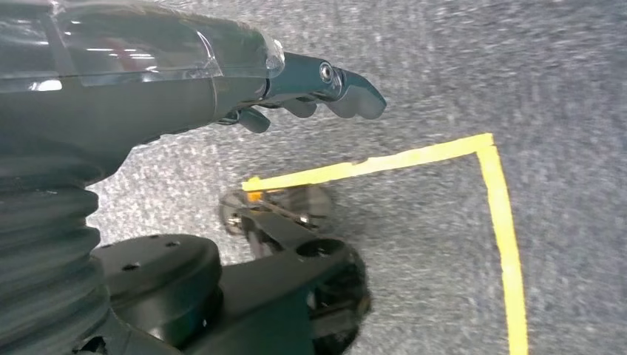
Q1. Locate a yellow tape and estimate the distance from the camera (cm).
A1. (503, 222), 52.8cm

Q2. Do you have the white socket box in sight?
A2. no

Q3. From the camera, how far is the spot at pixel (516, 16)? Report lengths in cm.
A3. roughly 48.7cm

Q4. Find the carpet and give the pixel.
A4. (563, 89)

